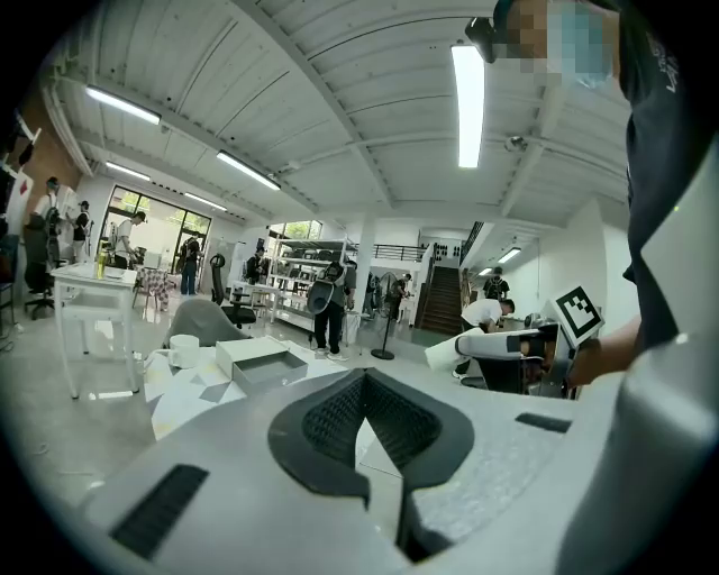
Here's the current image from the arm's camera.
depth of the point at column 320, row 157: 7.5 ft
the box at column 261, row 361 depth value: 1.8 ft
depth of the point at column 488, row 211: 8.1 ft
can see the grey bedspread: 0
